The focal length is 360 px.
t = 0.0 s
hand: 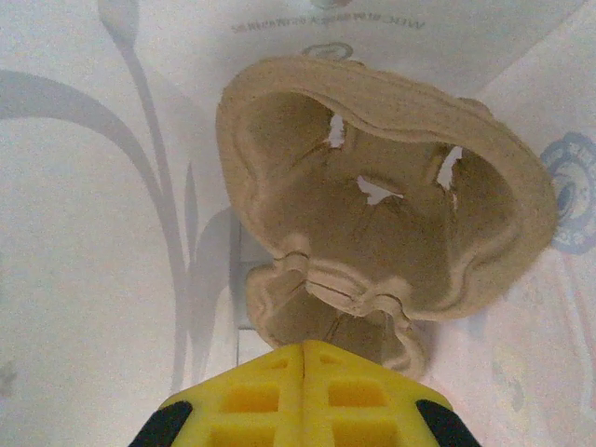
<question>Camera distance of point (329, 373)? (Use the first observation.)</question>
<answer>74 millimeters.</answer>
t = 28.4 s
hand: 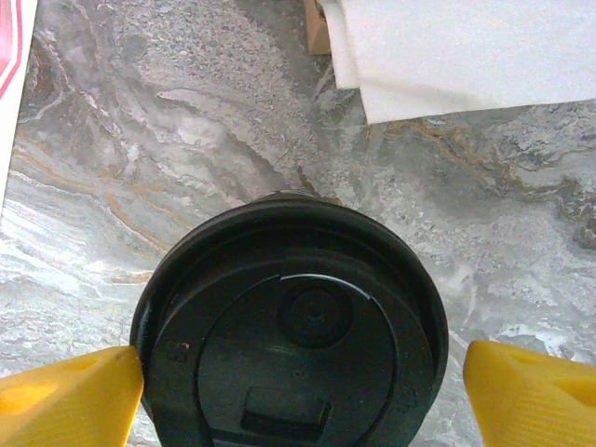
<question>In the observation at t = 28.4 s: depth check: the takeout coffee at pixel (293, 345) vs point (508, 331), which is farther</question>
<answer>Point (508, 331).</answer>
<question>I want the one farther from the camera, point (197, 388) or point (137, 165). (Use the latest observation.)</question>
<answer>Point (137, 165).</answer>
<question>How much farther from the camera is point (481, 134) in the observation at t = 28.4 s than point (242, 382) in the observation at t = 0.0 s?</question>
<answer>125 millimeters.</answer>
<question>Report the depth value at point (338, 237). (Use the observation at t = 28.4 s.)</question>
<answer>88 millimeters.</answer>
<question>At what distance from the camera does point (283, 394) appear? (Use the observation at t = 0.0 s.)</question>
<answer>67 millimeters.</answer>
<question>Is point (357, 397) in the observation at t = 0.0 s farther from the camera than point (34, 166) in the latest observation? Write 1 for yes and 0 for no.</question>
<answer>0</answer>
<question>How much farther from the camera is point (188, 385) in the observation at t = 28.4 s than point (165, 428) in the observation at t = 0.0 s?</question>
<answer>30 millimeters.</answer>
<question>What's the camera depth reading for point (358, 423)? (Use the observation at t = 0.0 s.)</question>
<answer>58 millimeters.</answer>
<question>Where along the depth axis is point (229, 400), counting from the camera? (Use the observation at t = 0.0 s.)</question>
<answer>69 millimeters.</answer>
